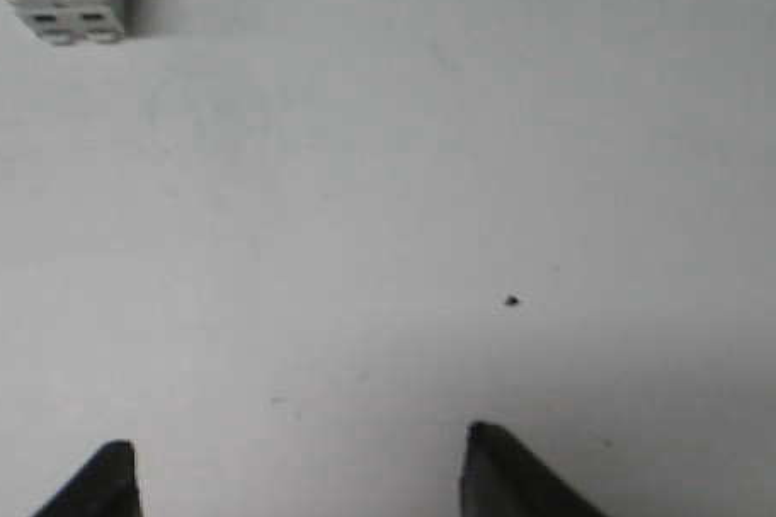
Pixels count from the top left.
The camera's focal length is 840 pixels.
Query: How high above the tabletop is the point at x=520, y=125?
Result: 0.000 m.
